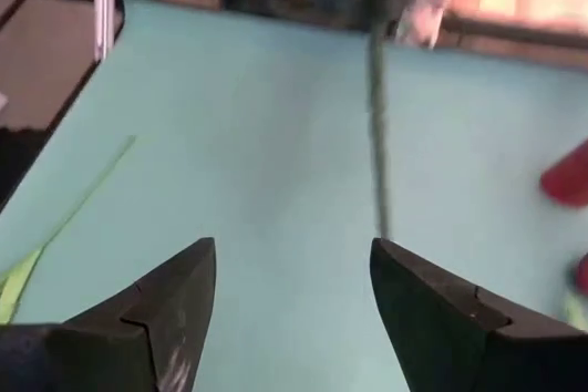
### Which way is the red plastic bottle at (575, 182) from the fingertips, left or right, and how far? No need to be exact.
0.30 m to the right

### Checking: how far is the red plastic bottle at (575, 182) from my camera right now? No need to be exact.
Approx. 0.36 m

